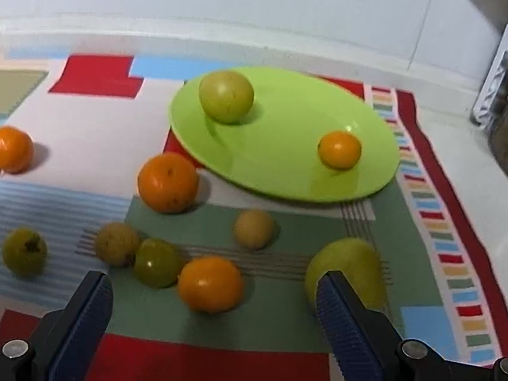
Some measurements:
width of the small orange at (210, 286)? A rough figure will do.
Approx. 0.04 metres

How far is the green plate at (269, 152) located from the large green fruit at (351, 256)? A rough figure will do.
Approx. 0.15 metres

